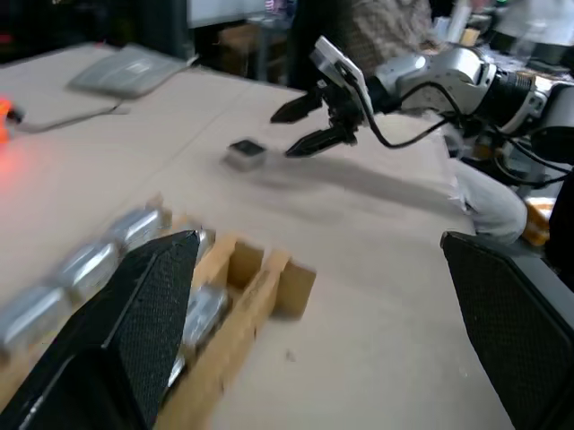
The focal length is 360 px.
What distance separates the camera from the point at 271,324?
276 millimetres

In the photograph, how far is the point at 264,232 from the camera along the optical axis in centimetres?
35.8

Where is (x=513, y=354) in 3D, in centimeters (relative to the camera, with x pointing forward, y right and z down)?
(7.1, 4.5, 2.7)

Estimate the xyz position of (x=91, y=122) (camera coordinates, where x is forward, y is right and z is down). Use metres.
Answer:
(0.489, -0.272, -0.134)

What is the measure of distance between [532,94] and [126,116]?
516 millimetres

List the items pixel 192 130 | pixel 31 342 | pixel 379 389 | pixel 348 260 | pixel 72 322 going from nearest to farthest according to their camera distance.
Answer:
1. pixel 72 322
2. pixel 31 342
3. pixel 379 389
4. pixel 348 260
5. pixel 192 130

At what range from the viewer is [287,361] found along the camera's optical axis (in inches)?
9.92

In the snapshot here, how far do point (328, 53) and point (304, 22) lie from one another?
663mm

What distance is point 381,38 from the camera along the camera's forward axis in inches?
34.84

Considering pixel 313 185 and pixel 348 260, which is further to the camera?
pixel 313 185

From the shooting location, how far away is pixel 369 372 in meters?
0.255

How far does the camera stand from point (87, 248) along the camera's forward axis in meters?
0.245

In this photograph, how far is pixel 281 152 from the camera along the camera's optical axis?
496mm

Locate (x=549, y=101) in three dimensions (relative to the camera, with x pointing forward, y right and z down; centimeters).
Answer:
(36.5, 27.0, -12.2)

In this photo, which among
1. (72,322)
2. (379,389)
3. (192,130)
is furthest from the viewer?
(192,130)

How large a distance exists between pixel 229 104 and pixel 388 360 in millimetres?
495

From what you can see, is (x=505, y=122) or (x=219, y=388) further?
(x=505, y=122)

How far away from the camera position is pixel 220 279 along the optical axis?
26.9cm

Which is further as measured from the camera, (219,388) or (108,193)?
(108,193)

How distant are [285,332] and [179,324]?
7.72 inches

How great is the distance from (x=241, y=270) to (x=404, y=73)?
0.287 metres

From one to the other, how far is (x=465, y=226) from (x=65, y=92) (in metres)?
0.614

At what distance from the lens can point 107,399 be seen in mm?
60
